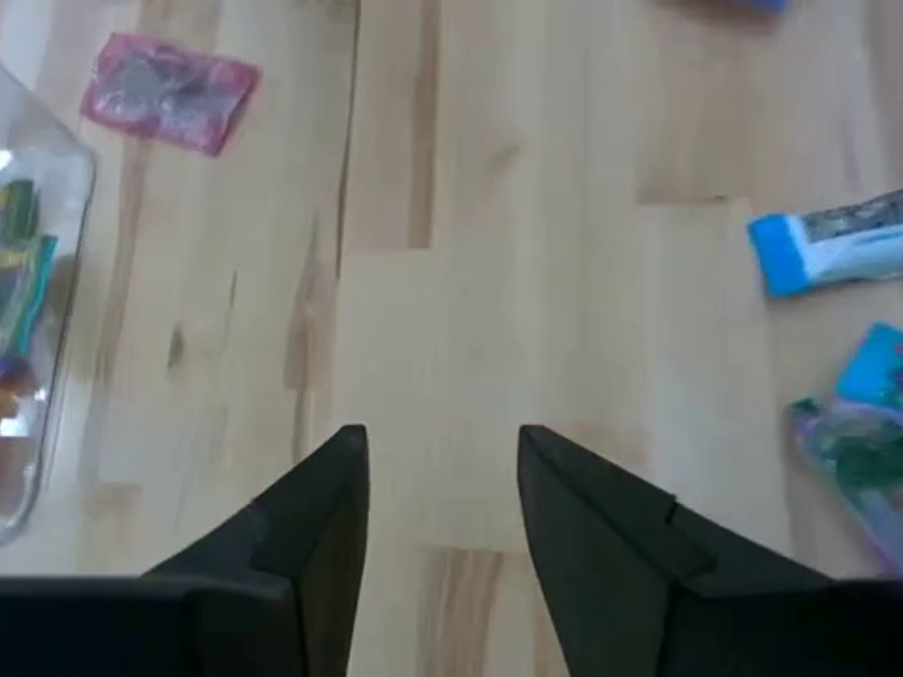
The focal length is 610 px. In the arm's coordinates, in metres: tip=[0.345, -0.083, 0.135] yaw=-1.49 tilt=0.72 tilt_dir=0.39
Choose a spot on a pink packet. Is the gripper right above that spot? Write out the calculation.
Pink packet: pixel (168, 93)
Where the gripper would land: (509, 505)
Gap right in the image: about -0.176 m
Gap up in the image: about 0.232 m
Image right, in the arm's axes = (cos(yaw), sin(yaw)) = (cos(-1.49), sin(-1.49)) = (0.081, -0.997)
Image up, in the arm's axes = (-sin(yaw), cos(yaw)) = (0.997, 0.081)
Move = gap right * image right + gap up * image up = -0.176 * (0.081, -0.997) + 0.232 * (0.997, 0.081) = (0.217, 0.194) m
Goal = tip + move = (0.345, -0.083) + (0.217, 0.194) = (0.562, 0.111) m
Length of the move = sqrt(0.217^2 + 0.194^2) = 0.291 m
Lined up (within 0.02 m)? 0.291 >= 0.02, so no
